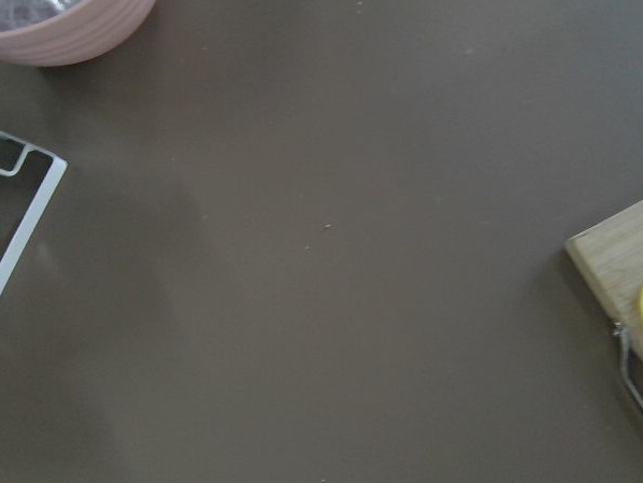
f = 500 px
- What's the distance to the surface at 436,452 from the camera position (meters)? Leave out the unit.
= 0.341
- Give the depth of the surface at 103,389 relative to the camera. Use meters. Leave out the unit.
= 0.362
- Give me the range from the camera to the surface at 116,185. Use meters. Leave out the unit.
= 0.393
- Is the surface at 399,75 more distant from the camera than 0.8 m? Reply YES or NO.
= NO
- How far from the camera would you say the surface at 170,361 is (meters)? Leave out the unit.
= 0.363
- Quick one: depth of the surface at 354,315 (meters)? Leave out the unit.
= 0.363
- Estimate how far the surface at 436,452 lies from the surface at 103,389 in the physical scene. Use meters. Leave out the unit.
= 0.240
